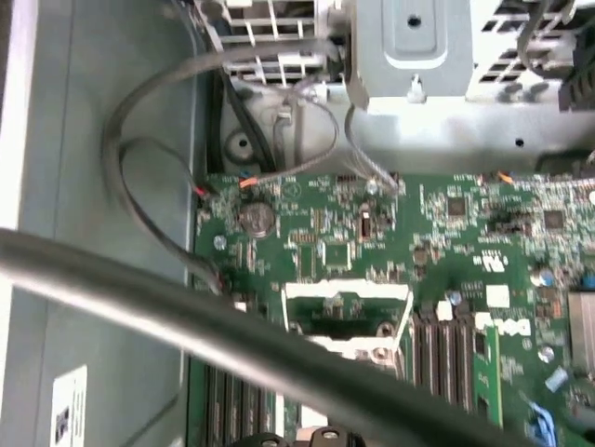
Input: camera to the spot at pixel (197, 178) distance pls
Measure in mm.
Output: 235 millimetres
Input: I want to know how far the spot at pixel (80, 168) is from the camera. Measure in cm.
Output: 12.3 centimetres
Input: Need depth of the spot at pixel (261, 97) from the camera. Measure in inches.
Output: 10.2 inches
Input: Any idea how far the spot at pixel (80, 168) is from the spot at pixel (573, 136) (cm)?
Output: 28.5 centimetres
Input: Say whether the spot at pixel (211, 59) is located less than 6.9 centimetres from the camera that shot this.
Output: no
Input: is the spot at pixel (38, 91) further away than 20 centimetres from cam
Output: no
